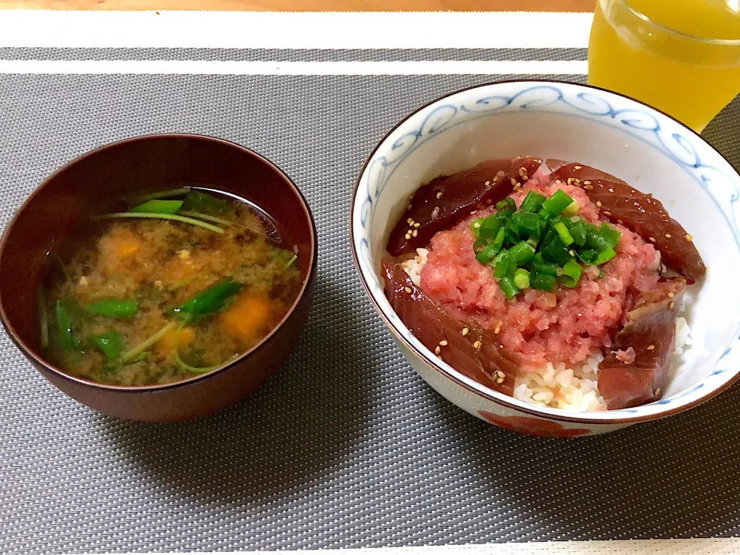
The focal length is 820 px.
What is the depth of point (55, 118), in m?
0.382
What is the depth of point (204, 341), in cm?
29.0
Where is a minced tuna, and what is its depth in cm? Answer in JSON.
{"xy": [533, 308], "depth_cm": 28.2}
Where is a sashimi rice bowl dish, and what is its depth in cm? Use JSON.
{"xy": [545, 283], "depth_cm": 28.1}
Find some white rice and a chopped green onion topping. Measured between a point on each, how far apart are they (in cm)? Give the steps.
White rice: at (560, 376), depth: about 28.2 cm
Chopped green onion topping: at (541, 242), depth: about 28.9 cm
Offset across the image: about 4.7 cm
Depth offset = 28.9 - 28.2 = 0.7 cm
Total distance = sqrt(offset across the image^2 + depth offset^2) = sqrt(4.7^2 + 0.7^2) = 4.8 cm
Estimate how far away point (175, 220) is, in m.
0.318
